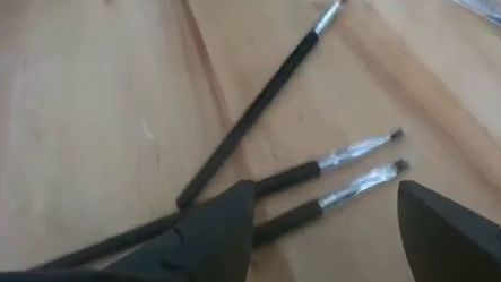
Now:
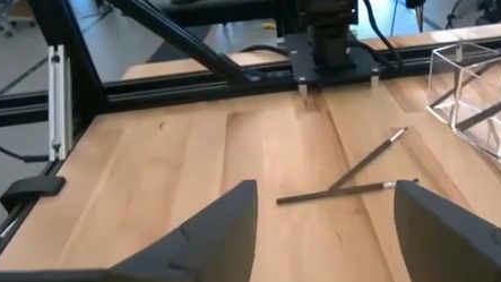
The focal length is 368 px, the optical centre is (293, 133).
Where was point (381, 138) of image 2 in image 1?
[294, 31]
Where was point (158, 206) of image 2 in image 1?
out of view
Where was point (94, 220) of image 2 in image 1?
out of view
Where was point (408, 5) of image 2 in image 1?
out of view
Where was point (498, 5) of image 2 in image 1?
out of view
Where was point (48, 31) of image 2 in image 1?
out of view
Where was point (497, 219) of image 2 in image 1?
out of view
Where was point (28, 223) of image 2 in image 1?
out of view
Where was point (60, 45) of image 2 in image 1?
out of view
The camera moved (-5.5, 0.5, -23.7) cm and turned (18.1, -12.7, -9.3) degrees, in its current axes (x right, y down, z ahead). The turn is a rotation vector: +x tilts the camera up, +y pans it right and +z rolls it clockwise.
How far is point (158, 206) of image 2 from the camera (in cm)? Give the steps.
In image 1: out of view, so can't triangulate
Estimated depth ≈ 36.4 cm
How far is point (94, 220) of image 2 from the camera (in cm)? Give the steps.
In image 1: out of view, so can't triangulate
Estimated depth ≈ 35.6 cm
